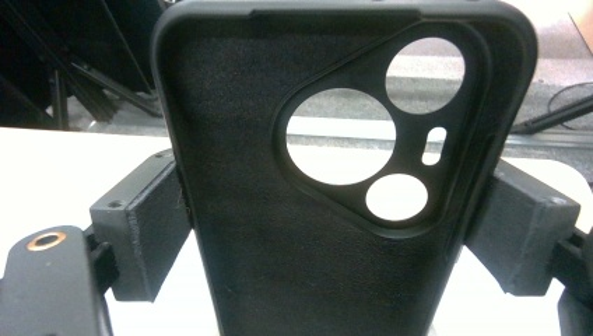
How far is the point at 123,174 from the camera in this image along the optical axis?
0.341 meters

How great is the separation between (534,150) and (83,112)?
1900 millimetres

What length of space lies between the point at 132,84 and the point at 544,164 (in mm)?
1440

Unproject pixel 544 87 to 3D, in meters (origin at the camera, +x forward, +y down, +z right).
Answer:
(1.270, -0.338, 1.048)

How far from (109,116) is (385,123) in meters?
1.207

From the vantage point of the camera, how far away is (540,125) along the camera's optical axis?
1.076m

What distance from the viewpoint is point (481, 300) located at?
0.743 feet

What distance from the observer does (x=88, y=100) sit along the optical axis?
4.184 ft

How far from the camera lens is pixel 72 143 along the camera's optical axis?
0.385 meters

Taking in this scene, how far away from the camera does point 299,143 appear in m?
1.205

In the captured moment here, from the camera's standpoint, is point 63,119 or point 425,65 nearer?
point 63,119

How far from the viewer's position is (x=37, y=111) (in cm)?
120.3

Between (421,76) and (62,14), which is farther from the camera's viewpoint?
(421,76)

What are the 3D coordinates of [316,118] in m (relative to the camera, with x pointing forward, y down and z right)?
(1.273, -0.206, 0.087)

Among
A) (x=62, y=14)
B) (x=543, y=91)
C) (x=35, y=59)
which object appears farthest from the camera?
(x=543, y=91)

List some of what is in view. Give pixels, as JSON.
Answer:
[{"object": "black phone case", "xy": [315, 174]}]

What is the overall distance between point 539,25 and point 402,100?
928mm

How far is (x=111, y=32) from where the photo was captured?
1.098m
